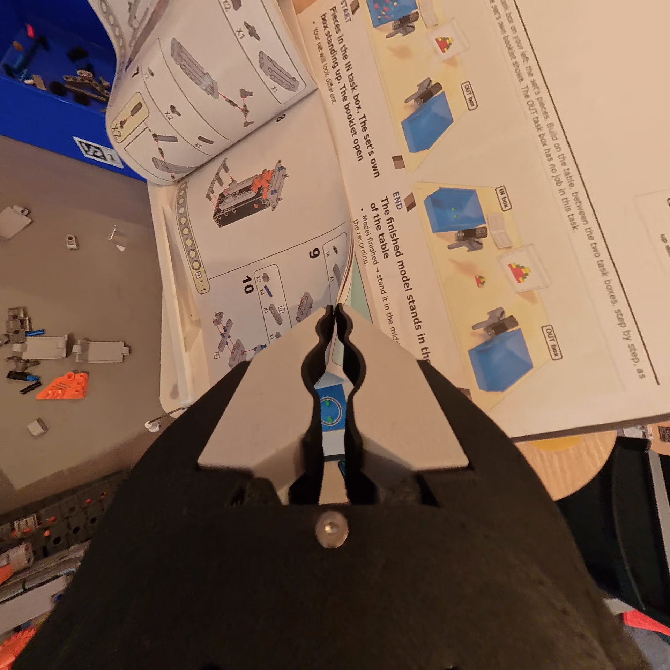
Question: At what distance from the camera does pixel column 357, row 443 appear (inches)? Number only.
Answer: 2.8

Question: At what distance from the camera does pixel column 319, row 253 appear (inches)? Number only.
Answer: 6.7

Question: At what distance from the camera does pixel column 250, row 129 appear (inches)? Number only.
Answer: 7.3

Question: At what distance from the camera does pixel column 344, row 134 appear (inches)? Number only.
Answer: 6.7

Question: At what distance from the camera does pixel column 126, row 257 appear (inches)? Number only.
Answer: 13.8

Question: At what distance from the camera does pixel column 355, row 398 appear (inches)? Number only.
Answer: 3.2

